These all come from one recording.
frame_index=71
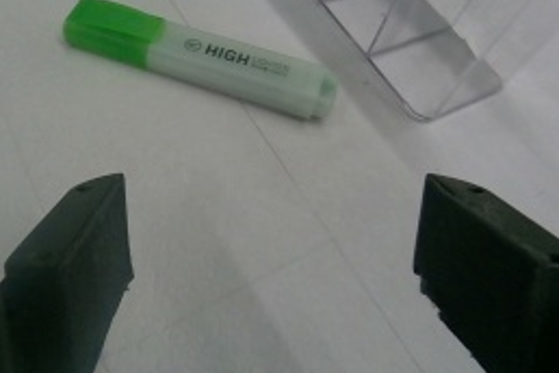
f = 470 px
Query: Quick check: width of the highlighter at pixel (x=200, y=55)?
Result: About 2.3 centimetres.
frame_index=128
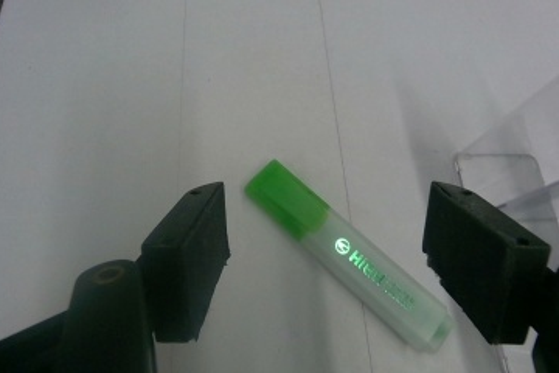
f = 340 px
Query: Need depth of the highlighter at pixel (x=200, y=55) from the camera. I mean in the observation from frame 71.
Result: The highlighter at pixel (x=200, y=55) sits about 20.2 centimetres away.
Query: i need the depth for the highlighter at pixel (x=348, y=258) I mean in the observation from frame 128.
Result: Roughly 16.3 centimetres.
